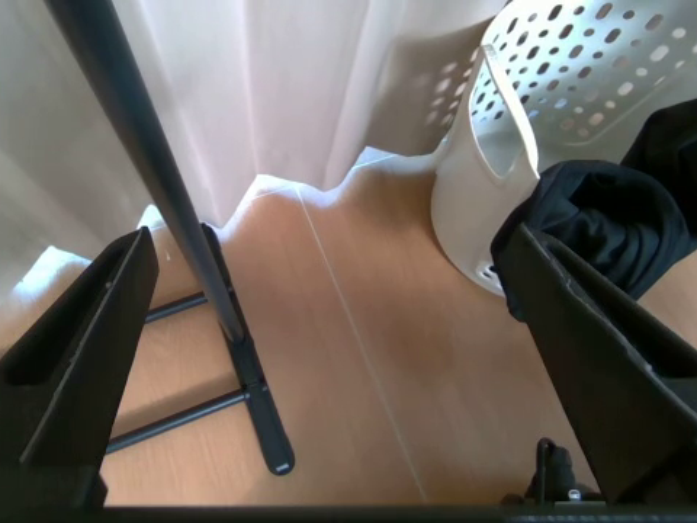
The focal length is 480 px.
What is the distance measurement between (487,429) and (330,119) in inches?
20.15

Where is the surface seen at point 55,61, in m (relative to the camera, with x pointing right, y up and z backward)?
(-0.299, 0.205, -0.456)

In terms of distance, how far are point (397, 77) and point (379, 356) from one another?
42.2 centimetres

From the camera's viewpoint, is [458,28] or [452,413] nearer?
[458,28]

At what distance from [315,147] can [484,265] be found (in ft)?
1.007

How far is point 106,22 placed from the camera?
0.584 feet

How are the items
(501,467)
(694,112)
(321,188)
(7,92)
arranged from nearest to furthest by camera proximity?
(7,92)
(694,112)
(501,467)
(321,188)

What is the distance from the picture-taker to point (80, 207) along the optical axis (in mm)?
593

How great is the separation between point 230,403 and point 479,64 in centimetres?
55.4

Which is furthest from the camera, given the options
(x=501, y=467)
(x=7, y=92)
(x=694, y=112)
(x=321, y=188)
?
(x=321, y=188)

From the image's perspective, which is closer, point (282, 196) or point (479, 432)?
point (479, 432)

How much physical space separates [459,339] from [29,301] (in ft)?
2.309

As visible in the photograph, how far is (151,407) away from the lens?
0.688 metres

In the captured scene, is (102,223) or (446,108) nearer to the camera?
(102,223)

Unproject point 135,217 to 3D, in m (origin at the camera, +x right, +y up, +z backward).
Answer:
(-0.343, 0.072, -0.736)

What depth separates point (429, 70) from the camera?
0.687m

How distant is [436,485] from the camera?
0.700 metres

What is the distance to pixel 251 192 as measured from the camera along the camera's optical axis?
0.849 meters

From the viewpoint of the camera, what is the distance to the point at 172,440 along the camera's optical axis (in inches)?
26.61

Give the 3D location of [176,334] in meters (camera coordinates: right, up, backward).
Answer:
(-0.275, -0.117, -0.737)

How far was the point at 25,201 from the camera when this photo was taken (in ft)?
1.809

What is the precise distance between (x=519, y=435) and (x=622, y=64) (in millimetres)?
582

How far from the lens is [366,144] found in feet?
2.809
